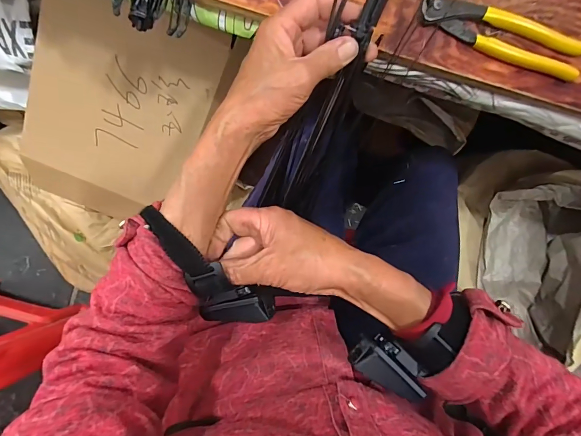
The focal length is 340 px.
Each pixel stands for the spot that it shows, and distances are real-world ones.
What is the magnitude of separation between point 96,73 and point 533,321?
97.9cm

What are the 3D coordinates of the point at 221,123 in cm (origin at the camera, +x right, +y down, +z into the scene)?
(-5.4, -7.5, 27.5)

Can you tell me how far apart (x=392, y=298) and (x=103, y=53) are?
0.55m

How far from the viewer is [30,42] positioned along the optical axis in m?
0.54

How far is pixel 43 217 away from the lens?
0.85m

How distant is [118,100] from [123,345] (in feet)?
1.49

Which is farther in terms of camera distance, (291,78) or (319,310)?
(319,310)

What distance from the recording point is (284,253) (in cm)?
27.4

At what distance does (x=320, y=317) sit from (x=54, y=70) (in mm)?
540

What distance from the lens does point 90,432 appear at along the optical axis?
198mm

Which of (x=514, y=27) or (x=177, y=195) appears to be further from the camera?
(x=514, y=27)

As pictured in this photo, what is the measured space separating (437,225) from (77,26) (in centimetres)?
59.0

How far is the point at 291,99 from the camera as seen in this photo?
27.4 centimetres

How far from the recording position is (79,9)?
49.7 centimetres

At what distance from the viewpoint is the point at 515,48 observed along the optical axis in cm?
32.6

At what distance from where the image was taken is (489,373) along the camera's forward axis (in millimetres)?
248

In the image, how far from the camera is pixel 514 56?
0.33m

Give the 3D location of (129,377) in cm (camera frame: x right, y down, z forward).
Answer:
(-11.1, 11.1, 23.8)

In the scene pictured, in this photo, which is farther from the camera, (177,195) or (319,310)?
(319,310)

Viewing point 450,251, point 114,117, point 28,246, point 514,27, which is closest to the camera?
point 514,27

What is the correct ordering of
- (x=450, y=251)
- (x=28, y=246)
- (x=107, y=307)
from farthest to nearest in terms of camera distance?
(x=28, y=246) > (x=450, y=251) > (x=107, y=307)

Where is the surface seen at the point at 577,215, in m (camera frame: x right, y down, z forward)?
(0.625, -0.005, 0.729)

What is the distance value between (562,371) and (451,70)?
277 millimetres
